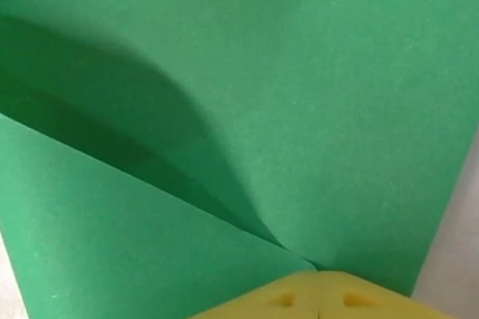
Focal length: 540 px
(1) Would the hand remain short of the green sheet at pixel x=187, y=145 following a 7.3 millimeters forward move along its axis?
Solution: yes
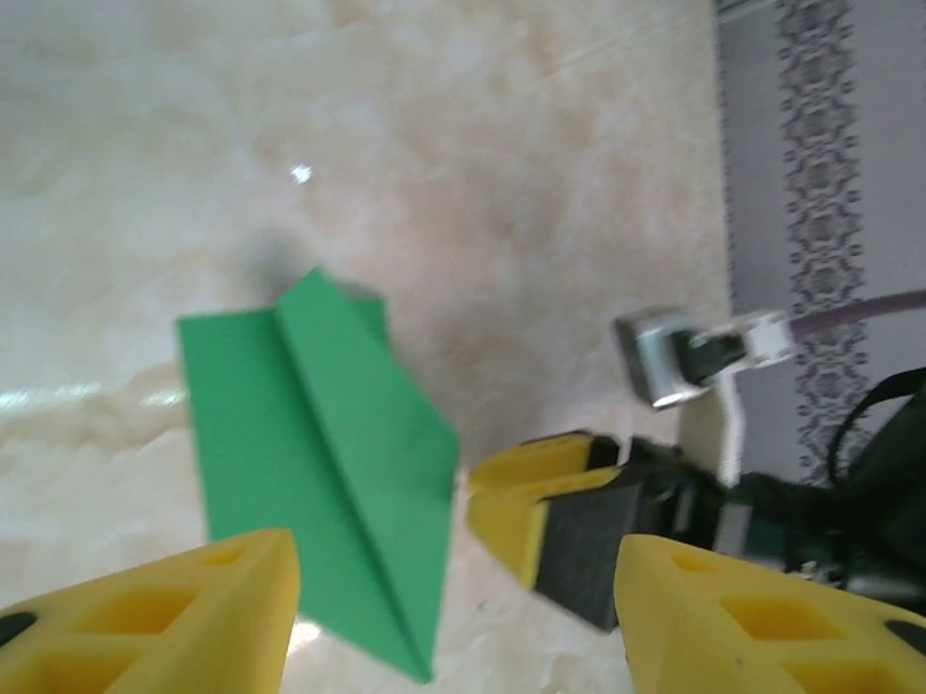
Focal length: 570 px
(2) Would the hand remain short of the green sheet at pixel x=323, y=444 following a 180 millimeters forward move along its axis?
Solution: no
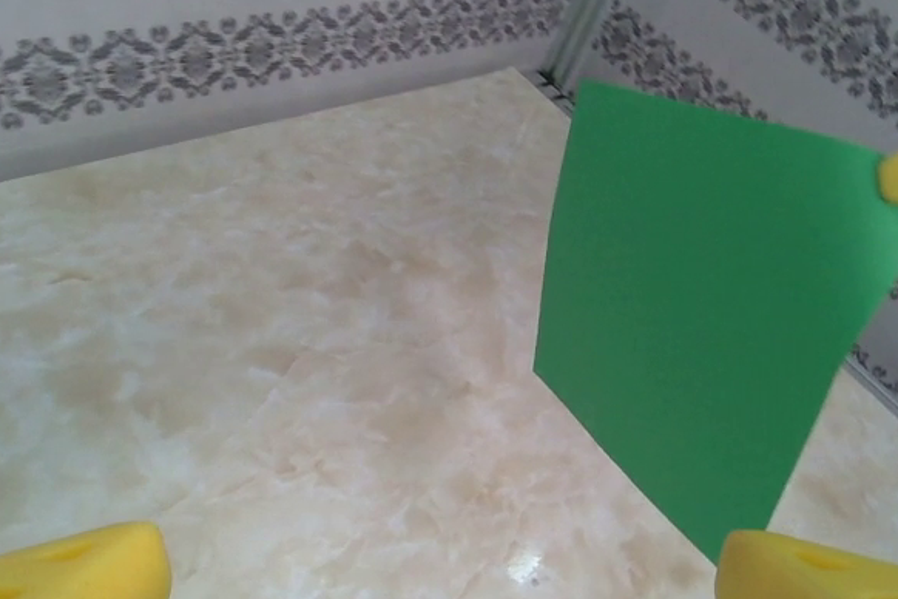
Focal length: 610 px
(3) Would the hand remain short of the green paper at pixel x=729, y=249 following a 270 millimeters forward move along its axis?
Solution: no
